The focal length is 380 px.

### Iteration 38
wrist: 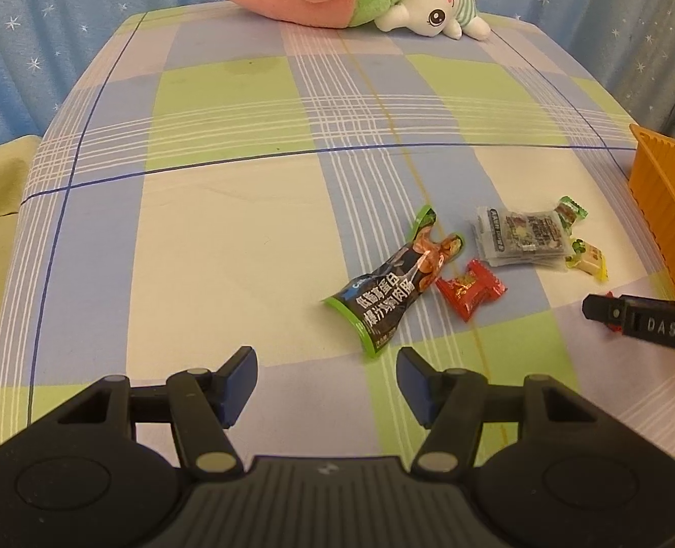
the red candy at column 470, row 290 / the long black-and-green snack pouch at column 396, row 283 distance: 51 mm
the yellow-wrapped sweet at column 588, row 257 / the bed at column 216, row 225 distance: 297 mm

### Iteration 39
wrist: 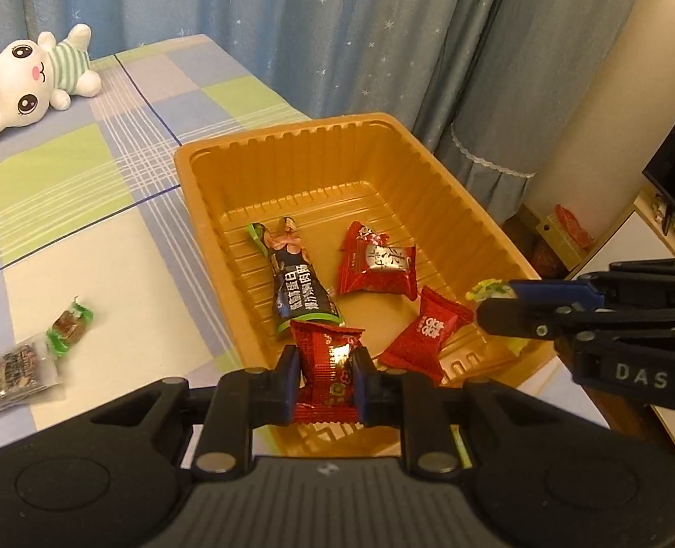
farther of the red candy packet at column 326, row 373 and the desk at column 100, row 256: the desk
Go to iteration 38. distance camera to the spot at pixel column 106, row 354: 206 mm
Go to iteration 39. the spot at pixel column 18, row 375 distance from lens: 184 mm
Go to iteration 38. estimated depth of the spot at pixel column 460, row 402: 84 mm
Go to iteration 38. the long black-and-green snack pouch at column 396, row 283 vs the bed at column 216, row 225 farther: the bed
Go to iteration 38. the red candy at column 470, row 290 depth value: 235 mm
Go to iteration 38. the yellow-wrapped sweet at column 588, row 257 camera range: 264 mm
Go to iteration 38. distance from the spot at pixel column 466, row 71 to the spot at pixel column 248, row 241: 363 mm
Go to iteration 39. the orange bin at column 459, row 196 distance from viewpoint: 296 mm
